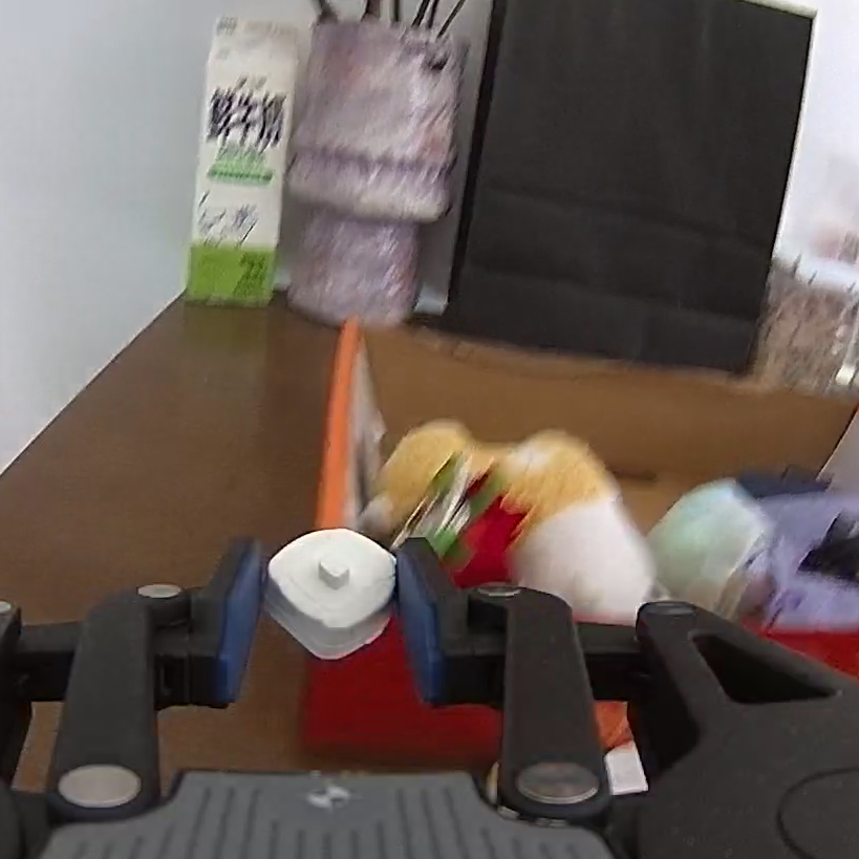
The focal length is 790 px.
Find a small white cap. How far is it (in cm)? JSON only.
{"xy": [334, 592], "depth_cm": 13.1}
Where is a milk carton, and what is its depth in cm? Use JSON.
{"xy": [239, 167], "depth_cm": 61.3}
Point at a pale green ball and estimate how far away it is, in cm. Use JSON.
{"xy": [706, 534], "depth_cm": 28.7}
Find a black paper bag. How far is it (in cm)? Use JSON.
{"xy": [627, 167], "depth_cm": 56.5}
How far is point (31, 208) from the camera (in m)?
0.750
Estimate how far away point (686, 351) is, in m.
0.598
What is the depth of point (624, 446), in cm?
43.0
